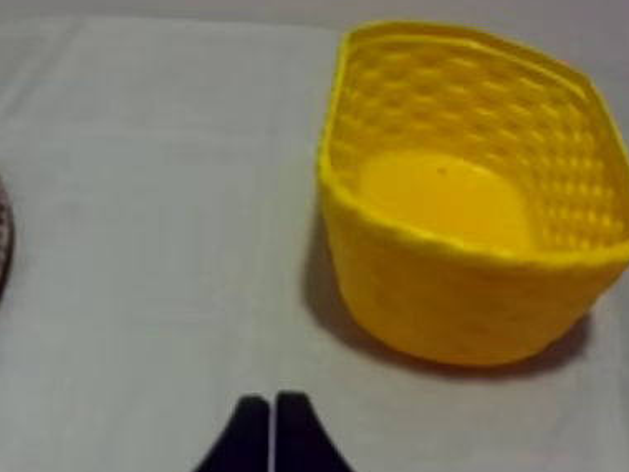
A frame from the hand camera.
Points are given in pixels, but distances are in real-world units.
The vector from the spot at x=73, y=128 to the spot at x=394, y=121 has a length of 24.4cm.
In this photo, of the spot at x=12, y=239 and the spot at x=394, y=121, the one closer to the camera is the spot at x=12, y=239.
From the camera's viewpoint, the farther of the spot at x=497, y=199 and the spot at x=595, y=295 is the spot at x=497, y=199.
